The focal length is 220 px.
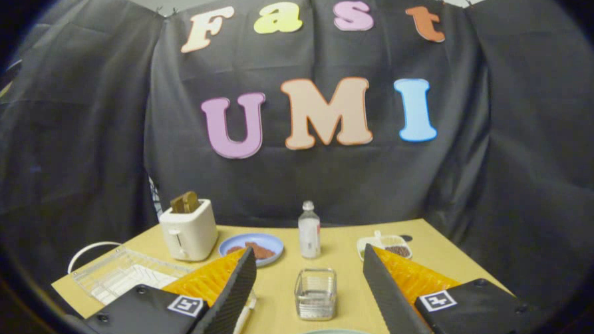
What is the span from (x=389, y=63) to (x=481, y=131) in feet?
1.891

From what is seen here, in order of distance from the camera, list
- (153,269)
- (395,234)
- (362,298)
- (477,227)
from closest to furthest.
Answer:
(362,298) < (153,269) < (395,234) < (477,227)

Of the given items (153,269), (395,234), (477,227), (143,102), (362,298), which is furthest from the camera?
(143,102)

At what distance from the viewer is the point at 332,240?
0.688 m

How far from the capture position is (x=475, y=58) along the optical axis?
2.266 feet

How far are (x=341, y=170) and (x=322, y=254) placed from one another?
390mm

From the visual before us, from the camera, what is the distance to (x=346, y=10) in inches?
31.13

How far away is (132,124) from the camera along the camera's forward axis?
34.22 inches

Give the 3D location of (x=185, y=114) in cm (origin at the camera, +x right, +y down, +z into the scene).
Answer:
(-52.7, -28.1, 90.2)

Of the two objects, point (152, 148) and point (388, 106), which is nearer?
point (388, 106)

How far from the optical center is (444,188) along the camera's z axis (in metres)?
0.816

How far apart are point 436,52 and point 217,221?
55.36 inches

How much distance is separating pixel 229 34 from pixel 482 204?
157.4 centimetres

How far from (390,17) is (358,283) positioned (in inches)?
50.27

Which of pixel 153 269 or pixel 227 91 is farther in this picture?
pixel 227 91

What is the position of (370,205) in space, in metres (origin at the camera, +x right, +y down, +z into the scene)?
(0.303, 0.182, 0.852)

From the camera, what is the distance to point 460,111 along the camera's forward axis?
0.741m

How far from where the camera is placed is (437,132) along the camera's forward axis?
78.9 centimetres

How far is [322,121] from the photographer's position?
838mm

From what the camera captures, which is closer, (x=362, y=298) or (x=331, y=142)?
(x=362, y=298)

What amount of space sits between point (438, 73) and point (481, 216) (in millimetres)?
818

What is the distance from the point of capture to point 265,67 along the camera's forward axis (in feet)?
2.771

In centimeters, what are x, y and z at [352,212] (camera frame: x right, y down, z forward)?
(22.8, 21.8, 86.9)
